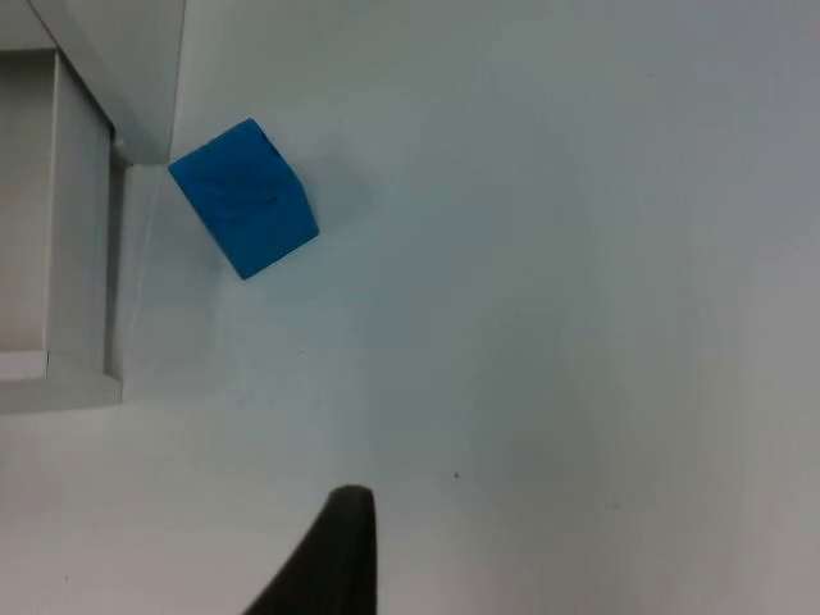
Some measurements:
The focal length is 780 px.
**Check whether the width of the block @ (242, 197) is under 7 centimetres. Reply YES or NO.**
YES.

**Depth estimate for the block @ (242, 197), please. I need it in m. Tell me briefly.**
The block @ (242, 197) has a depth from the camera of 0.38 metres.

